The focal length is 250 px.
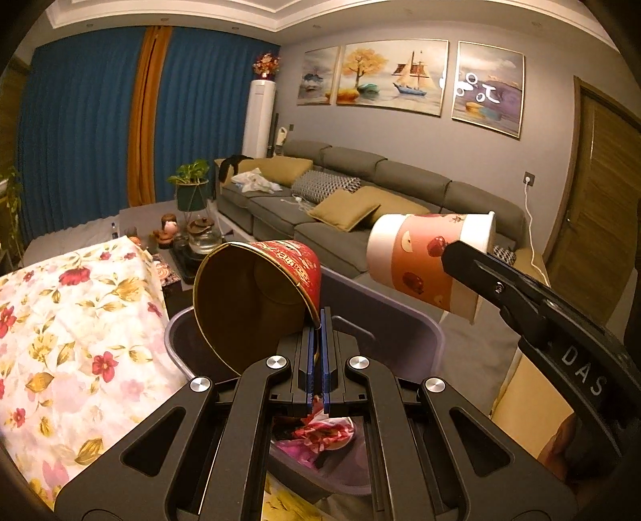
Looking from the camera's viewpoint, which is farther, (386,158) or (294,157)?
(294,157)

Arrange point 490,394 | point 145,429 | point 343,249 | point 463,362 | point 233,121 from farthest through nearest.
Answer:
point 233,121 > point 343,249 > point 463,362 > point 490,394 > point 145,429

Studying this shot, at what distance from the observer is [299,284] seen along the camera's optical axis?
97 mm

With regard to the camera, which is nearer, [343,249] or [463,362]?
[463,362]

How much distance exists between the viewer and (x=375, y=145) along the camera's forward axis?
2.01m

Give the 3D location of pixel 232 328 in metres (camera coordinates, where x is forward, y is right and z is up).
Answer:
(0.130, -0.049, -0.042)

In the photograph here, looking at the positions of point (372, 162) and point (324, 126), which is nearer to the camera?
point (372, 162)

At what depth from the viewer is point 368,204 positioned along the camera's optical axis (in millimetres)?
1598

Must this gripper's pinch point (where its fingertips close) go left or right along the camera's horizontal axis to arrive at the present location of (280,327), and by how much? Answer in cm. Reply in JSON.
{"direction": "left", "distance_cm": 2.4}

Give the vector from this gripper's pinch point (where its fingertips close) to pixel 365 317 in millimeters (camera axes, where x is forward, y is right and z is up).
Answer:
(163, 60, -43)

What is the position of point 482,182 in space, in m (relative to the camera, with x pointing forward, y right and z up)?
(1.431, 1.196, 0.527)

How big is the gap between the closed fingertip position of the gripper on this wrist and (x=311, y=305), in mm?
35

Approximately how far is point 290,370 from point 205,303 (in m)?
0.06

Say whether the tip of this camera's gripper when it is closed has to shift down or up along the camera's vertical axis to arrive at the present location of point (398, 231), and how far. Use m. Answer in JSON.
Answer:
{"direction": "up", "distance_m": 0.049}

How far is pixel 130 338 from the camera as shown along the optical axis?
203 mm

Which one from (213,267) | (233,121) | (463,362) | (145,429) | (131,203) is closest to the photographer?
(145,429)

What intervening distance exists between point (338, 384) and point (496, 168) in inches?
74.76

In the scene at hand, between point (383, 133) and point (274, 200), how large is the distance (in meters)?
1.12

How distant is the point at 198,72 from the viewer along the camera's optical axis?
202.1 cm

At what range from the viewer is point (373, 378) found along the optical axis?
0.224 ft

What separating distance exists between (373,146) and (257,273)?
219.2 centimetres

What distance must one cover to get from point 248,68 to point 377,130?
1.99 m

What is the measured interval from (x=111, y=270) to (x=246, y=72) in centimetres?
324.4

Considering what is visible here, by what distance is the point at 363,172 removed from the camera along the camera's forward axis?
1943mm

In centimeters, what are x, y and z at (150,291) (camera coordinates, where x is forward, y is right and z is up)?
(28.7, -24.0, -5.2)

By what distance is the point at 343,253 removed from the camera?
4.291ft

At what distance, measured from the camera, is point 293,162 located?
2.36 m
